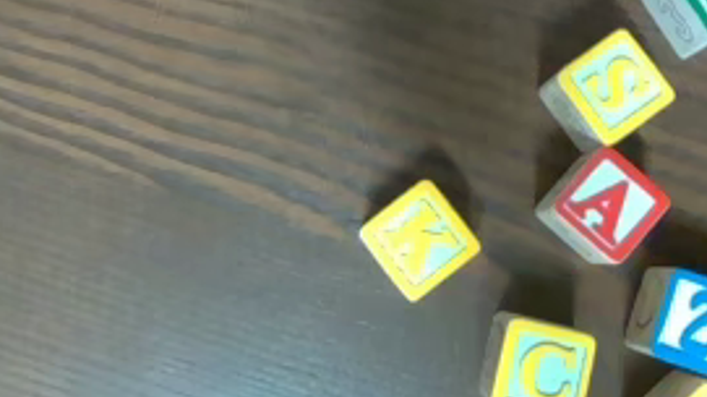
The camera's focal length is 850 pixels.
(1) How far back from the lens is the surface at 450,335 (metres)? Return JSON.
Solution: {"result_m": 0.311}
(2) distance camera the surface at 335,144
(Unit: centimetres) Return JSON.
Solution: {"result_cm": 31.6}
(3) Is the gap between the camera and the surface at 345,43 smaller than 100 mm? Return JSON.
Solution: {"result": false}
